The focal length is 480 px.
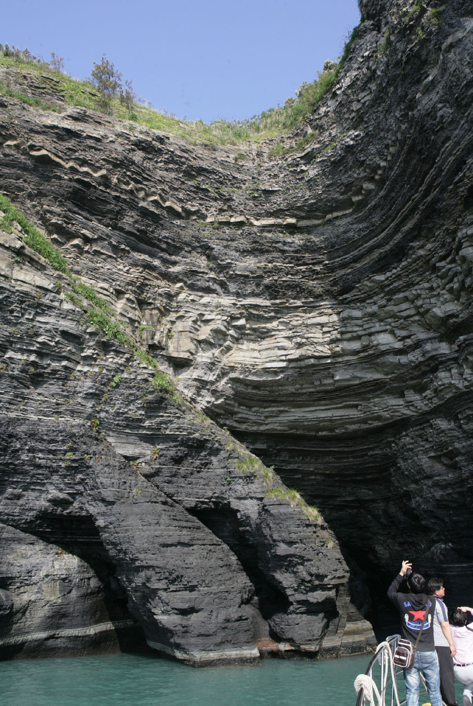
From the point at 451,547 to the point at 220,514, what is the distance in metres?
7.18

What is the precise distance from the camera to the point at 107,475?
11.6 metres

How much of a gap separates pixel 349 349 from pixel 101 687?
10300 millimetres

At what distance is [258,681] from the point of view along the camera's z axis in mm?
9844

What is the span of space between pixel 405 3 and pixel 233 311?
9839 millimetres

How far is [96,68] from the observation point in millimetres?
18578

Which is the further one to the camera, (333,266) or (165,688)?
(333,266)

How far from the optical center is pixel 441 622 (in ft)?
17.3

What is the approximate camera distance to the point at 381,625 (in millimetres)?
16875

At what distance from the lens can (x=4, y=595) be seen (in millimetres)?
10953

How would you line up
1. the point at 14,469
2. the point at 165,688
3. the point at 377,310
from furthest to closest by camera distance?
1. the point at 377,310
2. the point at 14,469
3. the point at 165,688

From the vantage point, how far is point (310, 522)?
12531mm

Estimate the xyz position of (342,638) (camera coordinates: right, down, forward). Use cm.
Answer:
(281, 755, 1264)

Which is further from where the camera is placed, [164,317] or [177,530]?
[164,317]

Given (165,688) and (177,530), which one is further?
(177,530)

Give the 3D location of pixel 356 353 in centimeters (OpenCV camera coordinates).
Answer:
(364, 1, 1441)

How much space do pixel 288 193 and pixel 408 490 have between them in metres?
10.5

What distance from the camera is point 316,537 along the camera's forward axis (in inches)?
492

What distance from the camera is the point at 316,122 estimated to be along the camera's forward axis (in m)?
17.0

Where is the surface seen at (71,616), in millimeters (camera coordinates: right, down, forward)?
(-4098, 6551, 11883)

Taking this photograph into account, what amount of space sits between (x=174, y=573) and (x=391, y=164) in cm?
1215

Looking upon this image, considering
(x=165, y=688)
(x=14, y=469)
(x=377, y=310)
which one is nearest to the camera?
(x=165, y=688)

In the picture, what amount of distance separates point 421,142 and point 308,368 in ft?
22.6
